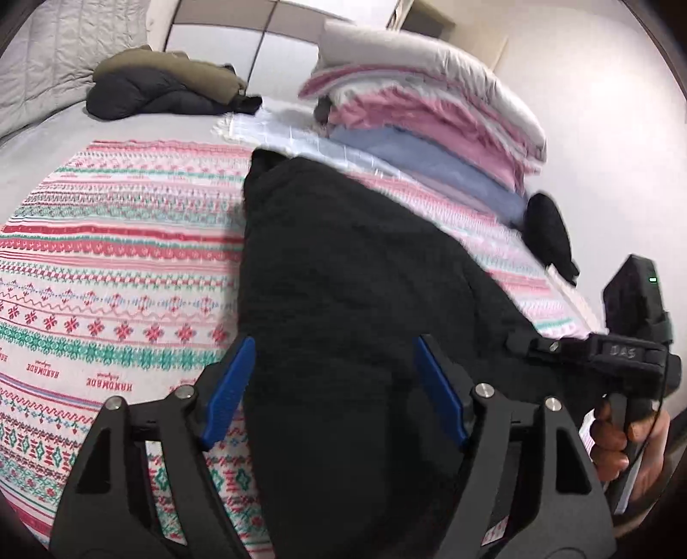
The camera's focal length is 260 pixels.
1. What distance separates the spot at x=329, y=432 from the camera?
[a] 0.08 m [b] 0.11 m
b
2. Is the spot at x=230, y=59 or the spot at x=391, y=58 the nearer one?
[a] the spot at x=230, y=59 [b] the spot at x=391, y=58
b
3. What margin of depth does the spot at x=448, y=152 have over the spot at x=206, y=300?
[a] 0.13 m [b] 0.07 m [c] 0.45 m [d] 0.24 m
c
4. Is distance camera to the spot at x=250, y=481 smaller than 0.08 m?
[a] Yes [b] No
b
5. What's the distance from my viewpoint to the spot at x=394, y=370?
[a] 0.22 m [b] 0.14 m [c] 0.06 m [d] 0.09 m
b
